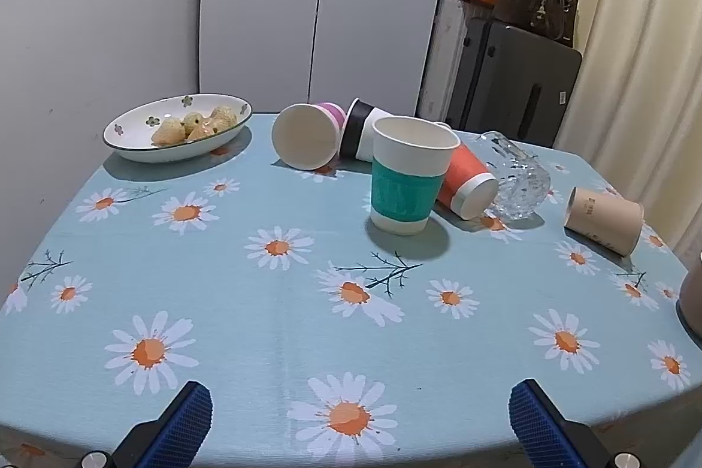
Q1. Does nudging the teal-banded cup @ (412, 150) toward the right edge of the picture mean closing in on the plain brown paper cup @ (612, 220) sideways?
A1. Yes.

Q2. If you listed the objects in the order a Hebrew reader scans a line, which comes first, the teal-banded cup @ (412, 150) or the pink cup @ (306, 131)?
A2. The teal-banded cup.

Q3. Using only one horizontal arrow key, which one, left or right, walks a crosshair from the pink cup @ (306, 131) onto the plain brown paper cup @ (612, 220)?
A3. Right.

